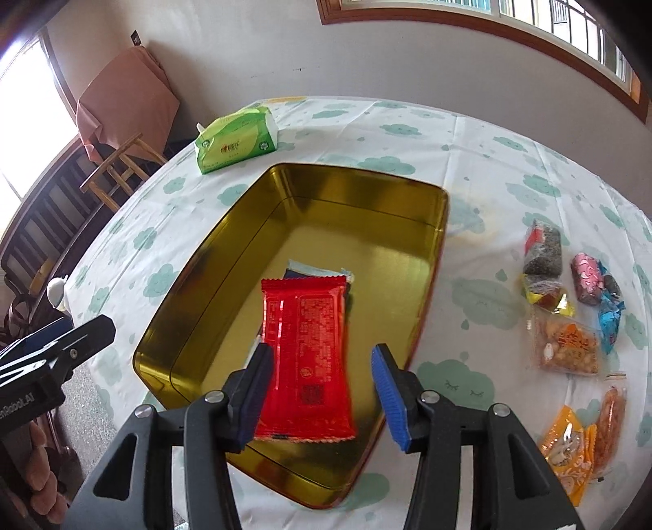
**Question:** What distance is the surface at (441, 158) from the camera at in inches? Digits only.
**Answer:** 11.0

**Question:** What distance is the surface at (461, 197) from the camera at in inches? Digits only.
**Answer:** 9.3

**Question:** What distance is the surface at (161, 310) from the camera at in inches? Digits only.
**Answer:** 6.5

**Question:** What distance is the surface at (124, 356) from the camera at in inches? Digits only.
**Answer:** 8.2

**Question:** What distance is the surface at (351, 102) from the camera at in inches? Digits only.
**Answer:** 17.0

